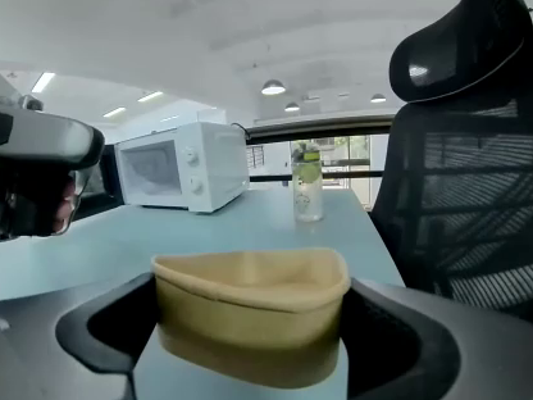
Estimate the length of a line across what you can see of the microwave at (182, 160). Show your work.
Real size ≈ 24.0 cm
Edge pixels: (182, 126), (182, 207)
Size in pixels = 207 − 126 = 81 px
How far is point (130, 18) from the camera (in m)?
2.248
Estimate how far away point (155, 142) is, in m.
0.586
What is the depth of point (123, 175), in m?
0.678
